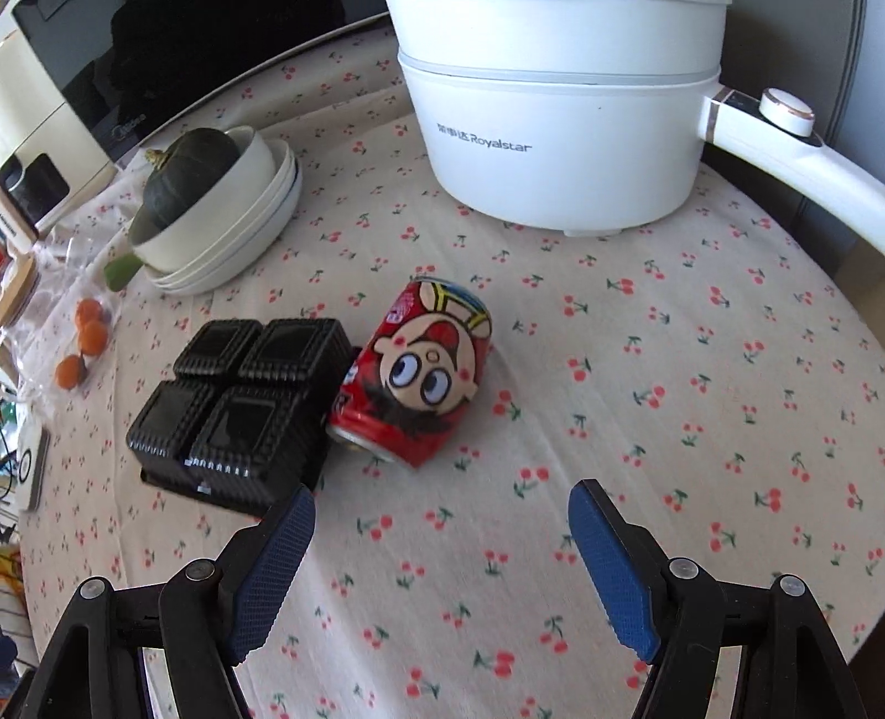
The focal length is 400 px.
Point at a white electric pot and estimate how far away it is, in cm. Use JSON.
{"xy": [569, 115], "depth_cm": 16.4}
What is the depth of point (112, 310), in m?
0.317
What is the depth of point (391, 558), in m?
0.171
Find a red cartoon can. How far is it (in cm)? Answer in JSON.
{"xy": [410, 385], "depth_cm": 16.1}
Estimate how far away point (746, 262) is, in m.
0.208
